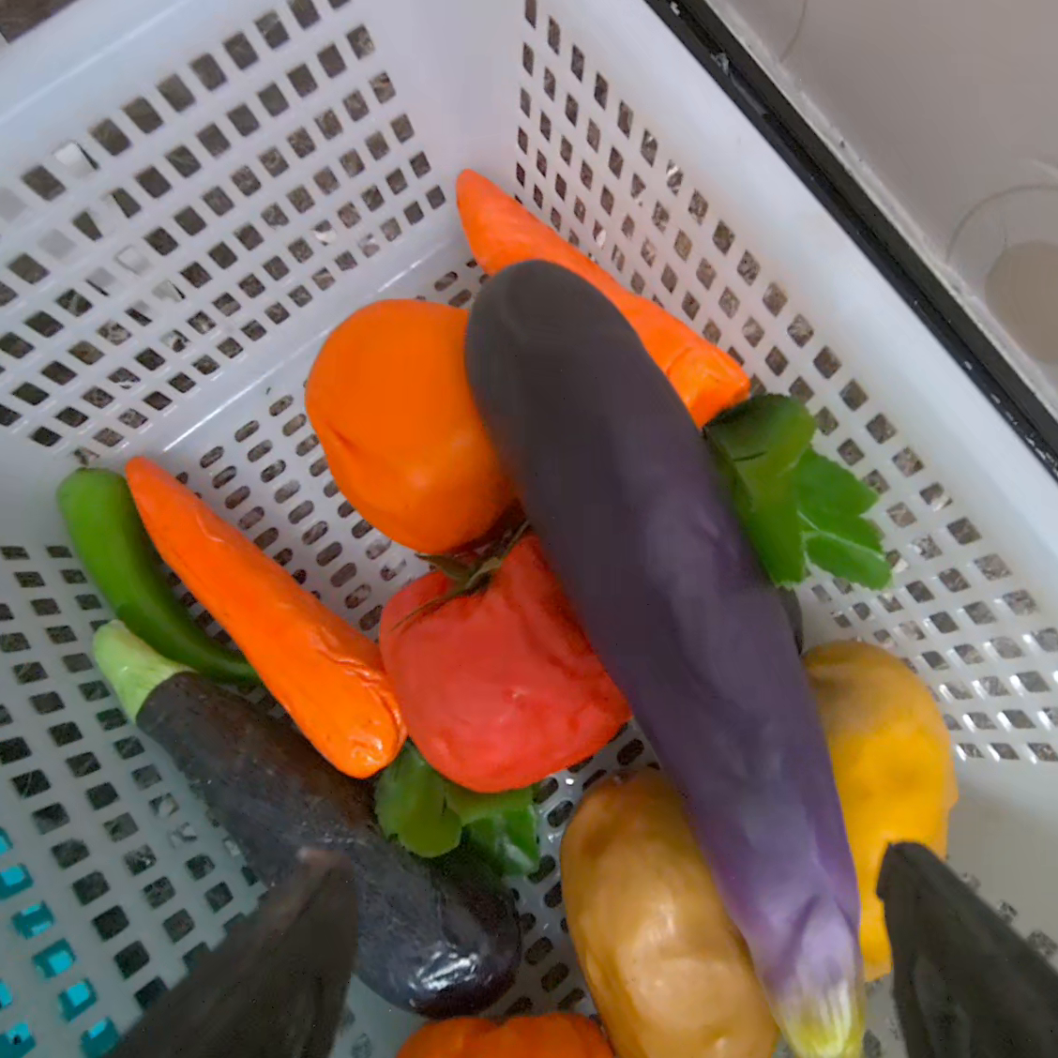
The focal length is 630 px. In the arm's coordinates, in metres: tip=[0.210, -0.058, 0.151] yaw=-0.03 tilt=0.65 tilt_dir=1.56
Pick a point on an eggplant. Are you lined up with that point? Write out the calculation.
Eggplant: at (586, 419)
Going straight down, the gripper lands at: (621, 743)
Offset right in the image ~ -0.006 m
Offset up in the image ~ 0.078 m
Image right, in the arm's axes = (cos(yaw), sin(yaw)) = (cos(-0.03), sin(-0.03)) = (1.000, -0.030)
Image up, in the arm's axes = (-sin(yaw), cos(yaw)) = (0.030, 1.000)
Move = offset right * image right + offset up * image up = -0.006 * (1.000, -0.030) + 0.078 * (0.030, 1.000) = (-0.004, 0.078) m
Target = tip + move = (0.210, -0.058) + (-0.004, 0.078) = (0.206, 0.020) m
Length of the move = sqrt((-0.004)**2 + 0.078**2) = 0.078 m
Lined up (within 0.02 m)? 0.078 >= 0.02, so no
